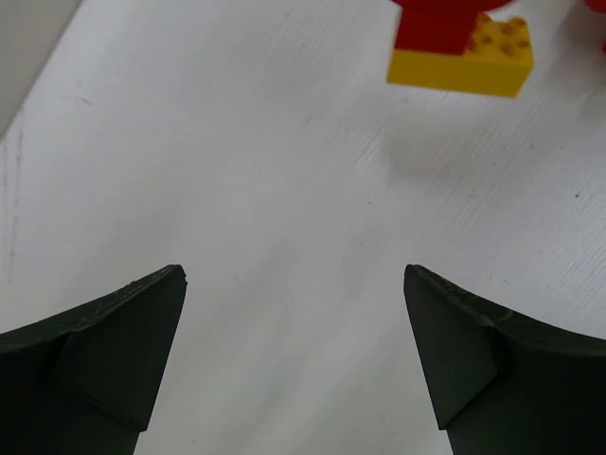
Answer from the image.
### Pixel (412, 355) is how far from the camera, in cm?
around 29.7 cm

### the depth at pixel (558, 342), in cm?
around 7.0 cm

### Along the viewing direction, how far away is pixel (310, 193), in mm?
around 322 mm

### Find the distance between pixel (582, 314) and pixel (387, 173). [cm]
around 17.8 cm

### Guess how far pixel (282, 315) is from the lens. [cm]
around 32.3 cm

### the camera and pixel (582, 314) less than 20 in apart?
yes

